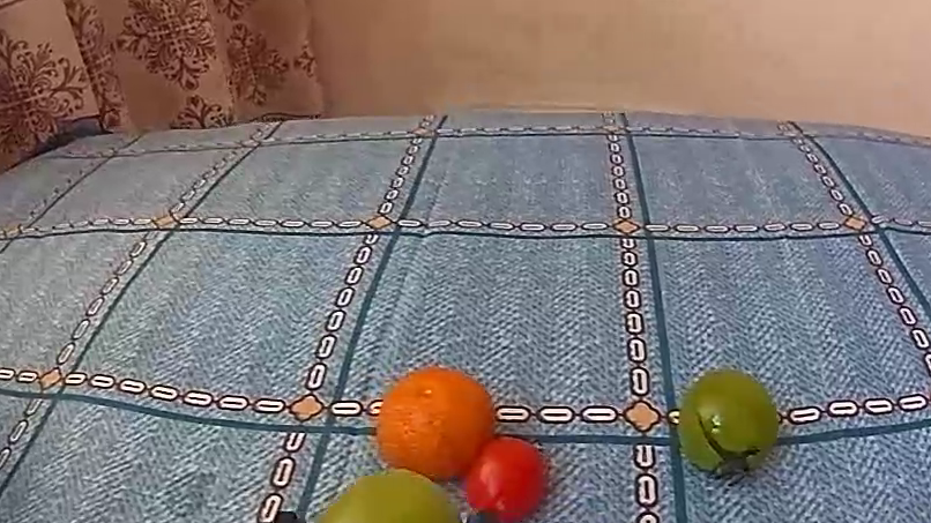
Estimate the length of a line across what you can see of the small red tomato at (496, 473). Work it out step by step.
Real size ≈ 2.4 cm
Edge pixels: (472, 462), (543, 496)
Apparent size = √((543 − 472)² + (496 − 462)²) = 79 px
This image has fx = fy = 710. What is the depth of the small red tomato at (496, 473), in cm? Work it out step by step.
Depth = focal length × real size ÷ apparent size = 710 × 2.4 ÷ 79 = 21.6 cm
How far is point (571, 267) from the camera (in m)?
0.313
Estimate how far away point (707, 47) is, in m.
0.903
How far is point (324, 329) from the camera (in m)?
0.304
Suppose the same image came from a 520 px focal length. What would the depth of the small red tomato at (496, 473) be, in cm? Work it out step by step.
Depth = focal length × real size ÷ apparent size = 520 × 2.4 ÷ 79 = 15.8 cm
